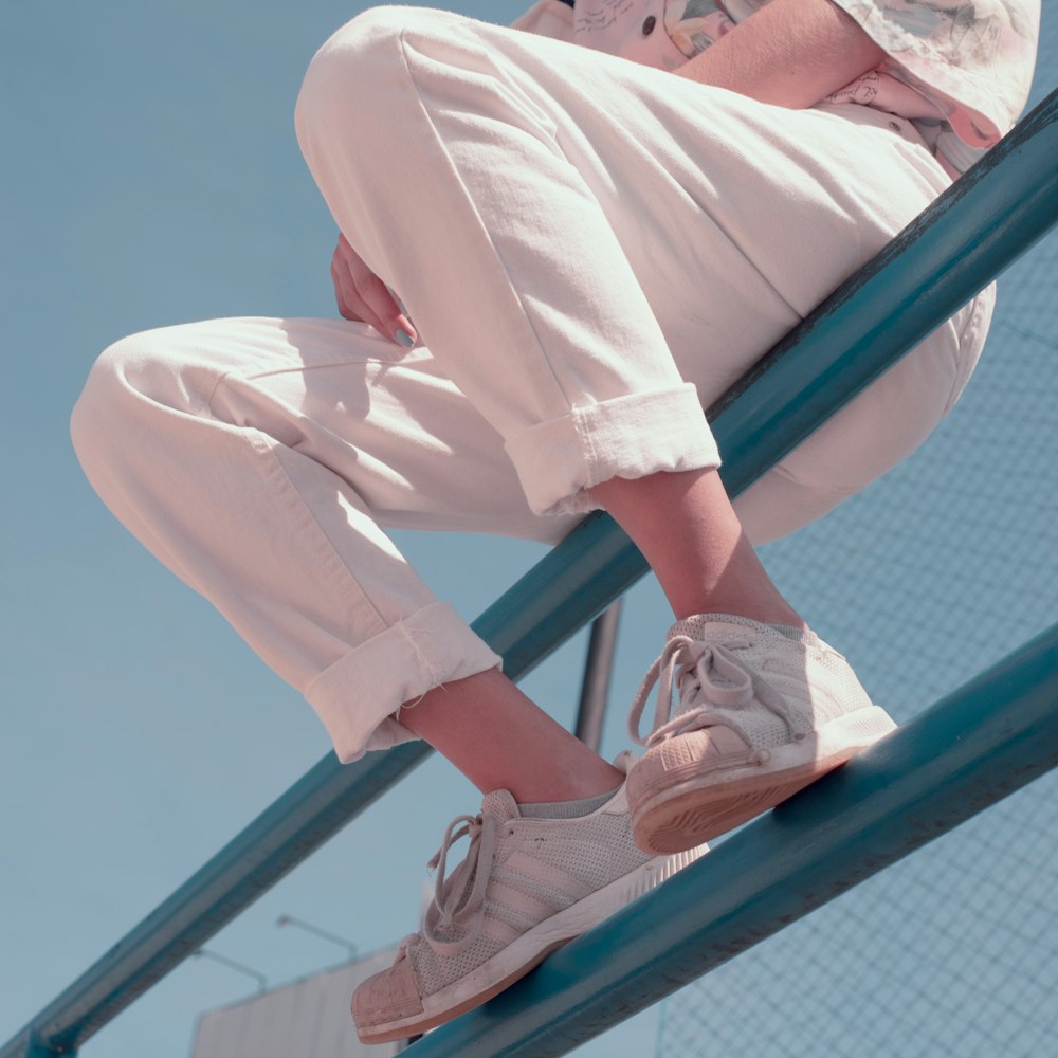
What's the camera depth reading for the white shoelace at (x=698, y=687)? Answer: Around 5.2ft.
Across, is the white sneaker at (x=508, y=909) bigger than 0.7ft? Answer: no
